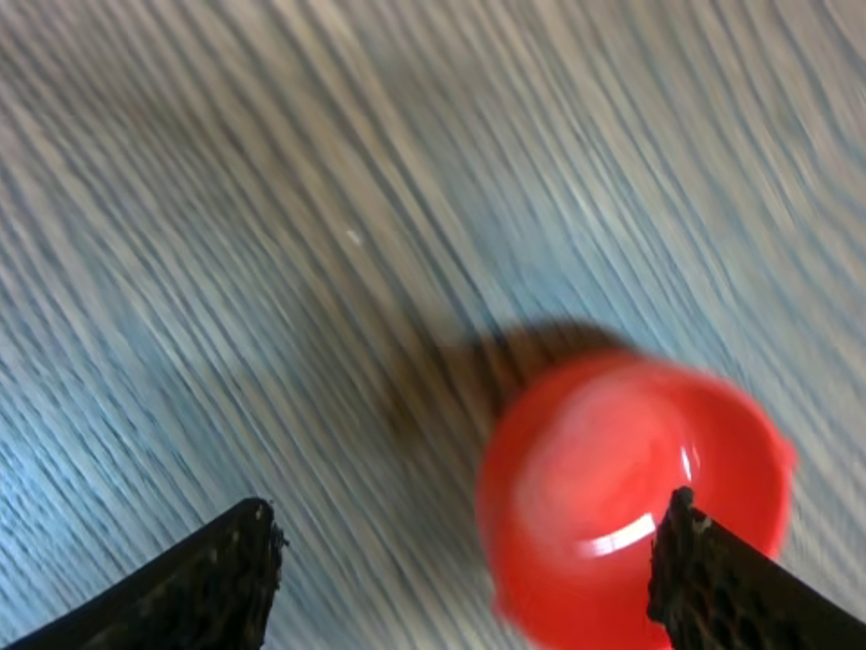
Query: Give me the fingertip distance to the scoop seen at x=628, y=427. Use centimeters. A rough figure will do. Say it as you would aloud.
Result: Five centimetres
